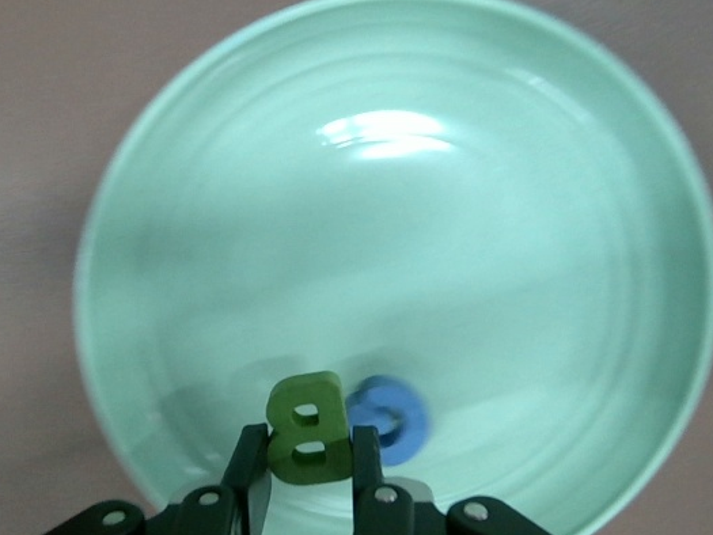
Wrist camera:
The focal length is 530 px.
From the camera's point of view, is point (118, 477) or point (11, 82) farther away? point (118, 477)
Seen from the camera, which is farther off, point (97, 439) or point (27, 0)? point (97, 439)
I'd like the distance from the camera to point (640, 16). 16.9cm
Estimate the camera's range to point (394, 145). 17.0cm
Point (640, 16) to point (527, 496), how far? 16.7cm
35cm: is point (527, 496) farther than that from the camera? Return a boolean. false
